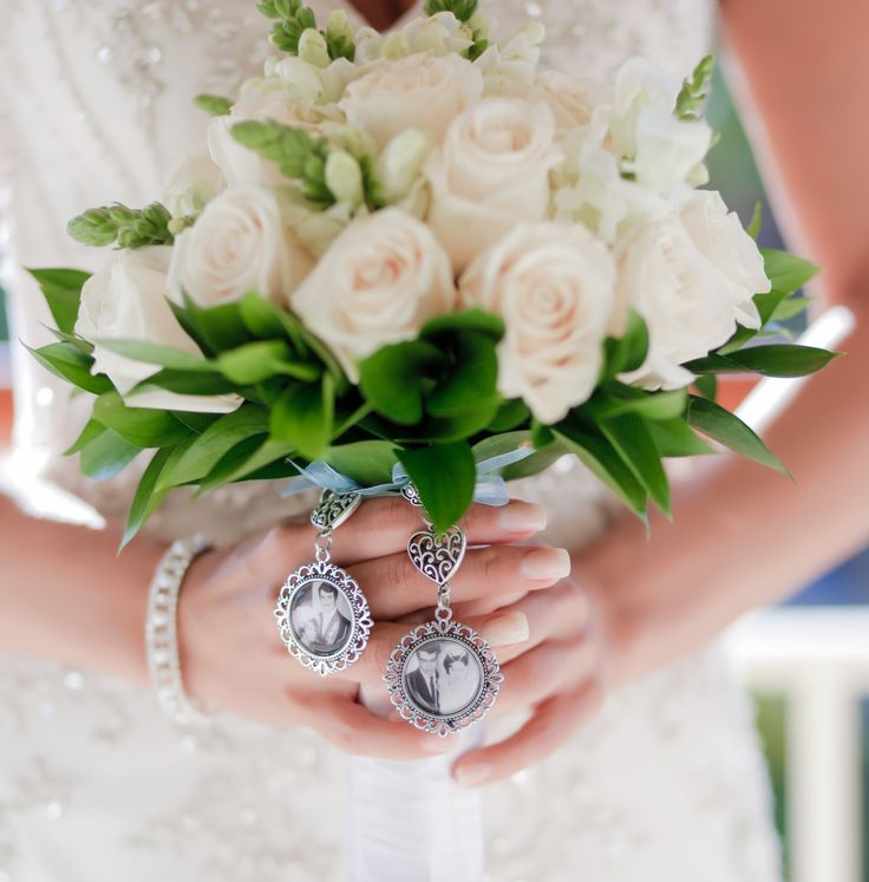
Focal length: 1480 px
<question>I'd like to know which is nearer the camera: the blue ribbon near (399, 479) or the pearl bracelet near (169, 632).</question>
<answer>the blue ribbon</answer>
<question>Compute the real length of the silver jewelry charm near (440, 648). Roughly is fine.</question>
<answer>8 cm</answer>
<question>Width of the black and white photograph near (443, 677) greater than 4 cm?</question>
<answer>no</answer>
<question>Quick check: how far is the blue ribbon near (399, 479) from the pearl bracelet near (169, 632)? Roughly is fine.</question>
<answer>13 cm</answer>
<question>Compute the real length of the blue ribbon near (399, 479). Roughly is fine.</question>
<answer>8 cm</answer>
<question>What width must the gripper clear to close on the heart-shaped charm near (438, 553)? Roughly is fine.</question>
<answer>2 cm</answer>
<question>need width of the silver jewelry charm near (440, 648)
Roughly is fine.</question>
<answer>3 cm</answer>
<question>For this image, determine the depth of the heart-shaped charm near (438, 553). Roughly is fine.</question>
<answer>46 cm</answer>
